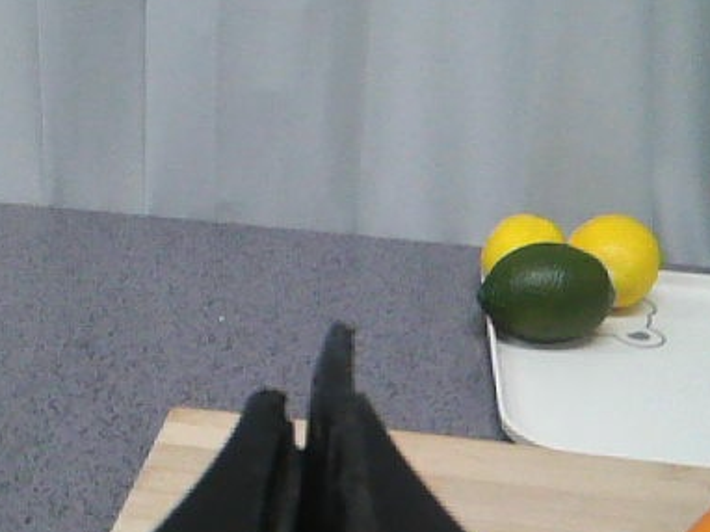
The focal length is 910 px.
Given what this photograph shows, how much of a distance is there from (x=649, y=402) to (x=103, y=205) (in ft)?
1.589

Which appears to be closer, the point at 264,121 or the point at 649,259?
the point at 649,259

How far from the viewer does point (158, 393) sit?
536mm

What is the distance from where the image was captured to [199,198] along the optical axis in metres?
0.790

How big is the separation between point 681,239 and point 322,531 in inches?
28.95

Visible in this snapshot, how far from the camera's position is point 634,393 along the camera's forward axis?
1.885 ft

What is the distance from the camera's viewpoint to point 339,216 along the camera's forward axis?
792mm

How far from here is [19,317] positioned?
611 mm

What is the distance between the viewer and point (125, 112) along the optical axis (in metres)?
0.761

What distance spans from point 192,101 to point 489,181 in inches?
10.17

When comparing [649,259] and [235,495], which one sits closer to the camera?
[235,495]

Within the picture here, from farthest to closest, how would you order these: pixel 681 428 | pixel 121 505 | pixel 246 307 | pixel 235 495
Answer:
pixel 246 307
pixel 681 428
pixel 121 505
pixel 235 495

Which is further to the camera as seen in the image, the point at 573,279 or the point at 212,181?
the point at 212,181

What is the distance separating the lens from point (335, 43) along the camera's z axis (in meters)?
0.729

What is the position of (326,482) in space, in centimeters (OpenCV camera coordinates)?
(-0.3, 2.5, 10.5)

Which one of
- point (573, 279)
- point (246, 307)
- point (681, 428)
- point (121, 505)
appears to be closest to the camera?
point (121, 505)

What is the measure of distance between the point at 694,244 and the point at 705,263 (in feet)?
0.063

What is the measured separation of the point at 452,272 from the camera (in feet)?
2.408

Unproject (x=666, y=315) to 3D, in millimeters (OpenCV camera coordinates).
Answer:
(228, 36, 684)

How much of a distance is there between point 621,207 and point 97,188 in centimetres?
45.0

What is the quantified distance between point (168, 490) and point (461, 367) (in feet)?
0.754

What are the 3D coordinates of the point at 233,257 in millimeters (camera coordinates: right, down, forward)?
(-98, -7, 730)

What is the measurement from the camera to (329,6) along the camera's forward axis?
718mm
